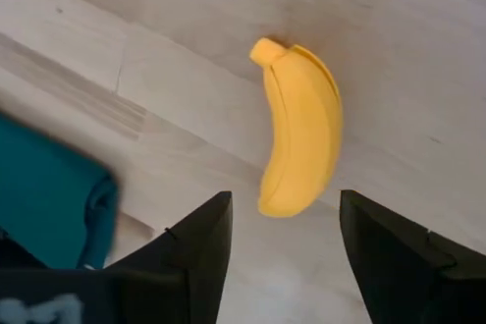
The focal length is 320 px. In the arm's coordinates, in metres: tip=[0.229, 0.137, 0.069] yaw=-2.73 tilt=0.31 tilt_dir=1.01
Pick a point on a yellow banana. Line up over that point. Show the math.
Yellow banana: pixel (297, 127)
Where the gripper would land: (303, 136)
Gap right in the image ≈ -0.004 m
Gap up in the image ≈ 0.004 m
Image right, in the arm's axes = (cos(yaw), sin(yaw)) = (cos(-2.73), sin(-2.73)) = (-0.916, -0.400)
Image up, in the arm's axes = (-sin(yaw), cos(yaw)) = (0.400, -0.916)
Move = gap right · image right + gap up · image up = -0.004 · (-0.916, -0.400) + 0.004 · (0.400, -0.916) = (0.005, -0.002) m
Goal = tip + move = (0.229, 0.137) + (0.005, -0.002) = (0.234, 0.135) m
Length of the move = √(0.005² + (-0.002)²) = 0.005 m
Lined up to begin with (within 0.02 m)? 0.005 < 0.02, so yes
